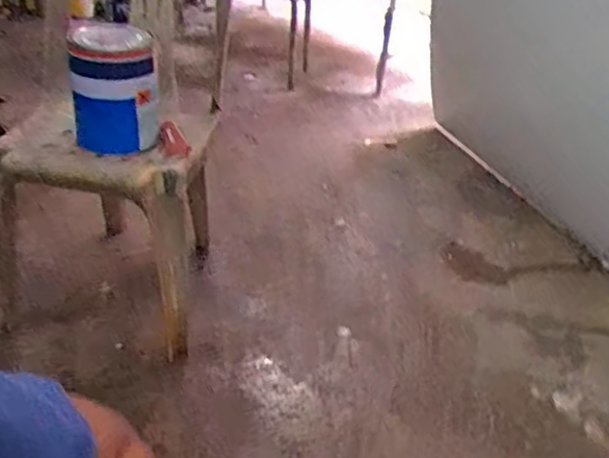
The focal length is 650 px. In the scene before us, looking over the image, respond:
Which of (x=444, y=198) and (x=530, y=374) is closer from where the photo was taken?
(x=530, y=374)

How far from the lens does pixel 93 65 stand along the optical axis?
3.867 feet

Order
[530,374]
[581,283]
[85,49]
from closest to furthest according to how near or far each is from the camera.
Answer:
[85,49], [530,374], [581,283]

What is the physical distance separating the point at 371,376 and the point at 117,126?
27.53 inches

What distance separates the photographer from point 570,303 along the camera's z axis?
4.982 ft

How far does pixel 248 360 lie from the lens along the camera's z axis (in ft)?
4.281

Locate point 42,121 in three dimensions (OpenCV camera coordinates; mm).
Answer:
(-528, -216, 1299)

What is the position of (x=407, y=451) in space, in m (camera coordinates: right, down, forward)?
(0.188, 0.404, 1.176)

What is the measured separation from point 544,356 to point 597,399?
136 millimetres

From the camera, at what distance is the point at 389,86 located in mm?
2490

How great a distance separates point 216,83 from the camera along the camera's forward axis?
2.472 m

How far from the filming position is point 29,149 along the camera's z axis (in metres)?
1.202

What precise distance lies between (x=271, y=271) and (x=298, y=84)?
3.905 ft

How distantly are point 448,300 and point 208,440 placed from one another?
2.163 feet

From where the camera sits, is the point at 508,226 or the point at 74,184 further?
the point at 508,226

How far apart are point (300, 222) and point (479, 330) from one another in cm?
57.6

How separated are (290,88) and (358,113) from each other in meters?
0.287

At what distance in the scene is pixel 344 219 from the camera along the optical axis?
5.683ft

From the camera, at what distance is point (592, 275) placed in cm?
165.7

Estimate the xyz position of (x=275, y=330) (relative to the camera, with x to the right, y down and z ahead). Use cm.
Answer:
(-6.0, 21.4, 136.3)

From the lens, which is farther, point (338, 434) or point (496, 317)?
point (496, 317)

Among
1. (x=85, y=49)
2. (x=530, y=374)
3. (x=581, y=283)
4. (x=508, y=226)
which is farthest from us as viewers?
(x=508, y=226)

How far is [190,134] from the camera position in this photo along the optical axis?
1.420 m
